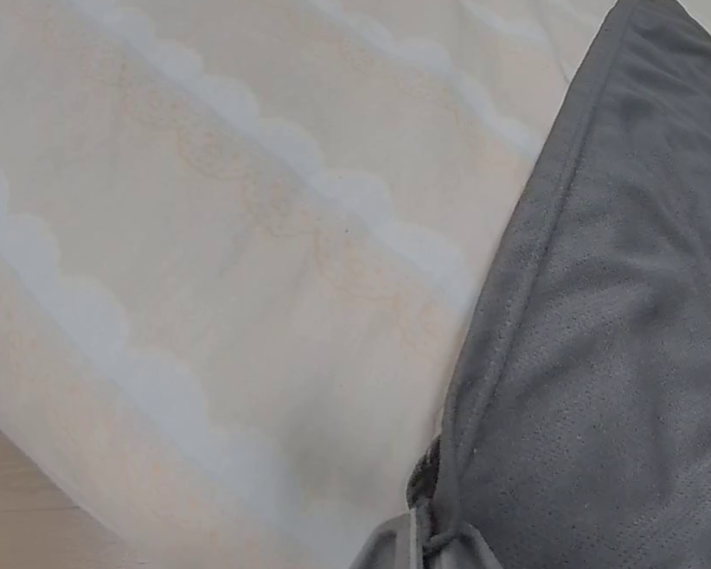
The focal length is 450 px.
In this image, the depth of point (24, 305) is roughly 11 cm.
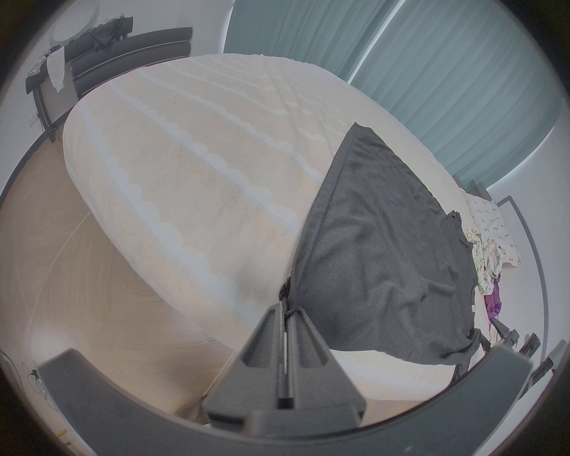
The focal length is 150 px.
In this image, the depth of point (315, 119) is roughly 25 cm.
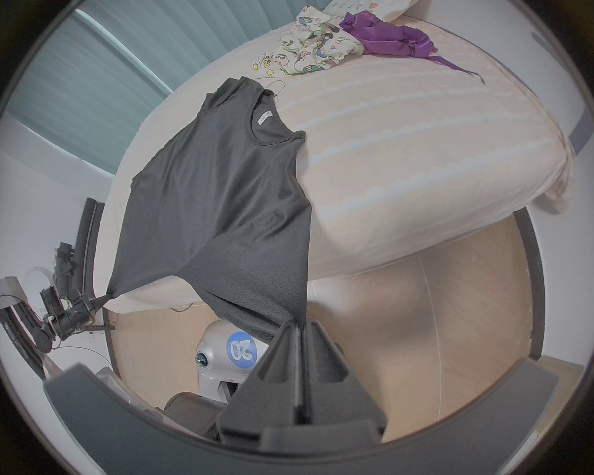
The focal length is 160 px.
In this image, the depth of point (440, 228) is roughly 19 cm.
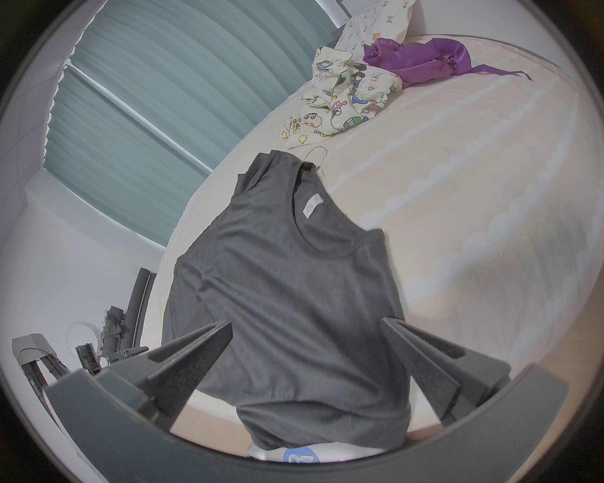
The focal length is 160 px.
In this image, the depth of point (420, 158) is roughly 14 cm.
